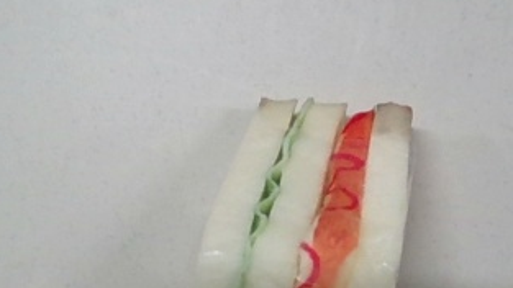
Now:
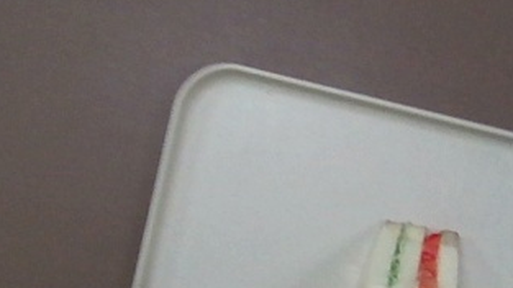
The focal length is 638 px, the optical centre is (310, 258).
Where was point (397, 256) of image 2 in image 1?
[278, 167]
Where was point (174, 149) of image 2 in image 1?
out of view
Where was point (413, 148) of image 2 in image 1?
out of view
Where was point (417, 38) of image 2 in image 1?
out of view
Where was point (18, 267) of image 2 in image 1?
out of view
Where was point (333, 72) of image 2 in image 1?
out of view
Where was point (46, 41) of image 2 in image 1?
out of view
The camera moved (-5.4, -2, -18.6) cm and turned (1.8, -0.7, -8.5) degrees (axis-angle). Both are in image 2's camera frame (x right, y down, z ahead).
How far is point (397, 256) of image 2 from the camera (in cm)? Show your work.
In image 1: (278, 167)
Lens distortion: small
Corrected for the turn = (278, 167) rotated by (-1.8, 0.7, 8.5) degrees = (298, 184)
Shift in x = 298 - 397 = -99 px
Pixels from centre = 298 - 310 = -12 px
Depth = (focal length * move right - pixels from centre * move ahead) / shift = (638 * (-5.4) - (-12) * (-18.6)) / (-99) = (-3445.2 - 223.2) / (-99) = -3668.4 / (-99) = 37.1 cm
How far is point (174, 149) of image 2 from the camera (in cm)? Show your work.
In image 1: out of view, so can't triangulate
Depth ~ 39.7 cm
